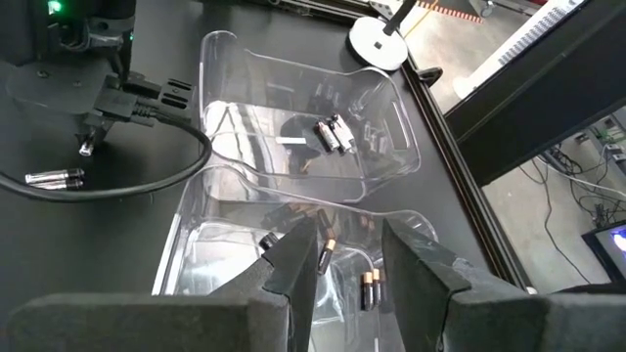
Input: What's the depth of the point at column 432, row 189 in this frame? No need to be exact. Answer in a sentence.
Output: It's about 52 cm away.
Input: How far away from the viewer does the point at column 254, row 196 sit? No need to be exact. Tell me briefly.
Output: Approximately 32 cm.
Input: In this picture, how far from the camera is the point at column 572, row 149? No need to be exact. Answer in a sentence.
Output: That's 240 cm.
Input: does the point at column 577, row 252 sit further than 400 cm away from the lens
True or false?
Output: False.
Input: I need the actual distance from the point at column 500, row 15 to the point at column 516, row 68, not the on-screen one. No need to be exact. Answer in a sentence.
Output: They're about 277 cm apart.
Input: What's the distance between the point at column 12, row 171 and the point at column 432, row 189? No need to be exact. Tell me briefly.
Output: Roughly 54 cm.
